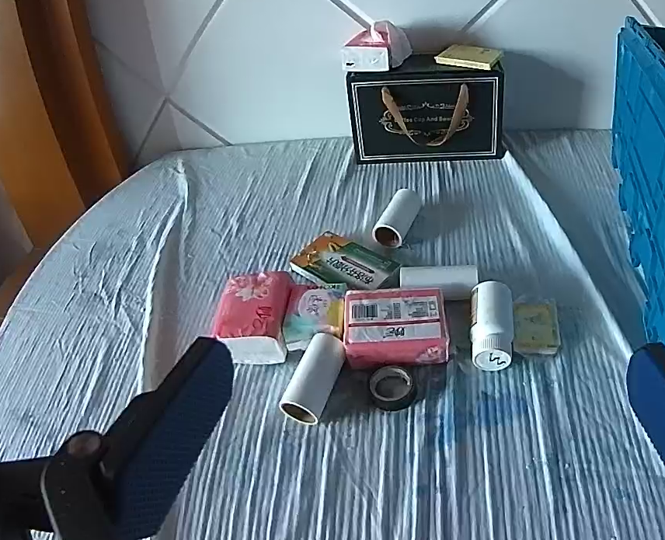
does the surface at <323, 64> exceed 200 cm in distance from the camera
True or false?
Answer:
false
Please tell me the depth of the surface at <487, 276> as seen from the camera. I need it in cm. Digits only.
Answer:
63.5
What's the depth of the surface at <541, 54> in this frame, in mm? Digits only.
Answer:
850
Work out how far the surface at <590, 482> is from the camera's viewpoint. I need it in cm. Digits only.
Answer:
39.7
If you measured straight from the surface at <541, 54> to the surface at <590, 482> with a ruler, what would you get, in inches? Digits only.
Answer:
32.6
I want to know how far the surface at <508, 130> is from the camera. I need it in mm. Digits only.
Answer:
926
